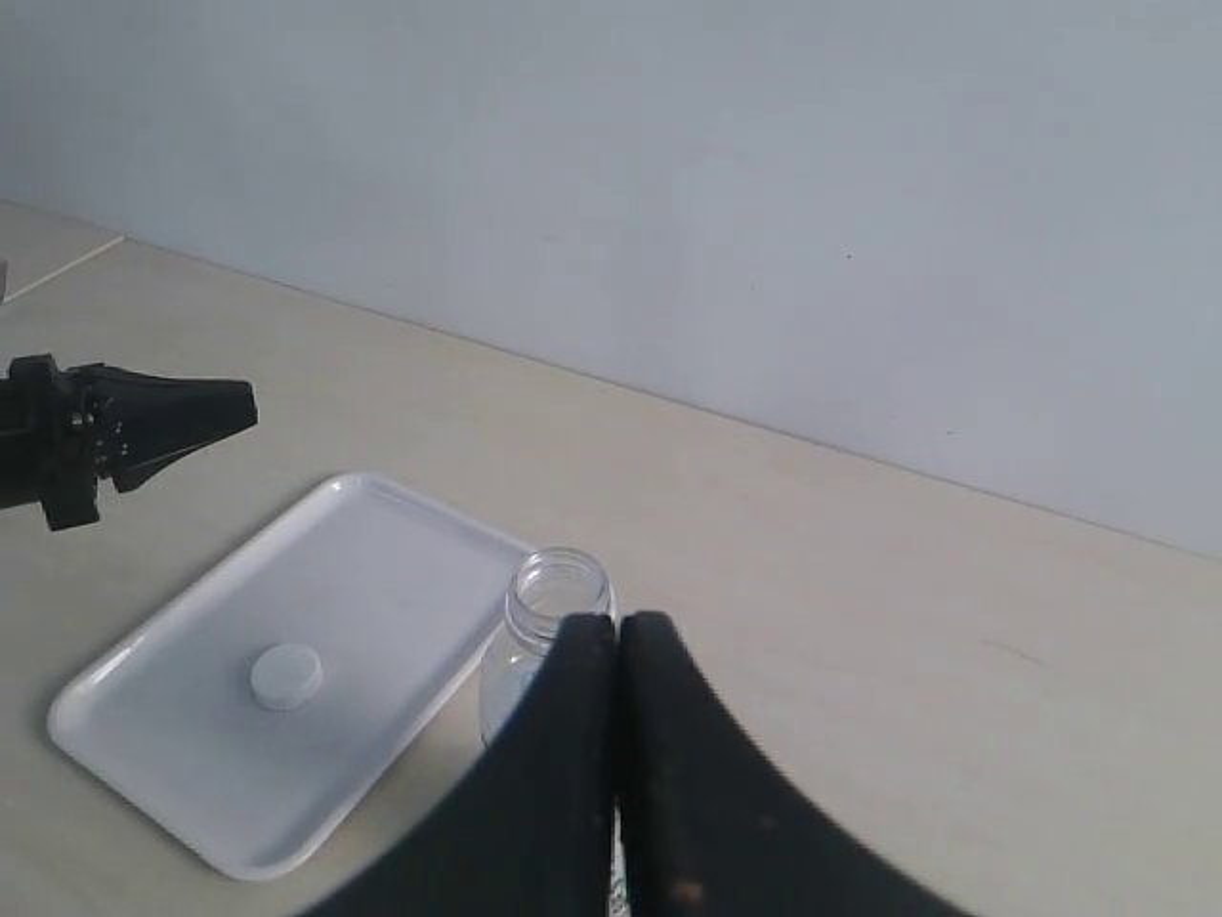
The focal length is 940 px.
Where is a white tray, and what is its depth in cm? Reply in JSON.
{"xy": [371, 574], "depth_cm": 63.4}
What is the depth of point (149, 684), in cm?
56.8
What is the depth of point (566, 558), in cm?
34.4
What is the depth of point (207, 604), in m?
0.613
